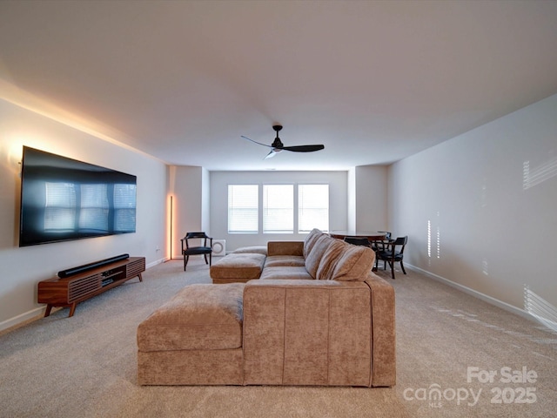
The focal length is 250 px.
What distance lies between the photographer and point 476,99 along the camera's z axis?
280cm

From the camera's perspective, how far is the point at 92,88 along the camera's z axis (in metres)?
2.53

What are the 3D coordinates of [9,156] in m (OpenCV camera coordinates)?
(-2.93, -0.57, 2.77)

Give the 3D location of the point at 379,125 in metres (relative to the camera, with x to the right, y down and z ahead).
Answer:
(1.45, -1.20, 3.67)

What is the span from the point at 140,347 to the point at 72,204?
2.65 metres

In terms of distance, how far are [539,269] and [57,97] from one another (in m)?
5.60

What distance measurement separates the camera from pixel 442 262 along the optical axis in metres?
4.53

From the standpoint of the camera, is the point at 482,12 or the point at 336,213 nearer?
the point at 482,12

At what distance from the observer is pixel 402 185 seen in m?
6.03

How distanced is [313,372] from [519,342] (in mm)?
2156

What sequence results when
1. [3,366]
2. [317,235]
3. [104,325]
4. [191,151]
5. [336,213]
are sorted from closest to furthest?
[3,366] → [104,325] → [317,235] → [191,151] → [336,213]

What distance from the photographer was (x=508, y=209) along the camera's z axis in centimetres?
324

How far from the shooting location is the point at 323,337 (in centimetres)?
174

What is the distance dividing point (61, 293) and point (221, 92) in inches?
114

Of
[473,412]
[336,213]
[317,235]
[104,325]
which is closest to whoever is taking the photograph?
[473,412]

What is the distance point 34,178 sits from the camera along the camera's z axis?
9.46ft

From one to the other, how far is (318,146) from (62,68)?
280 cm

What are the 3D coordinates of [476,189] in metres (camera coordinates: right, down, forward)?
(2.91, -0.29, 3.75)

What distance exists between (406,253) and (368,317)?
15.7ft

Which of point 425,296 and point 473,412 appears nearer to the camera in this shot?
point 473,412

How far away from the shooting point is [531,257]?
2.96 meters

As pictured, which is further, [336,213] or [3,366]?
[336,213]

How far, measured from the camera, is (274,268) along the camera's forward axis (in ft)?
11.0
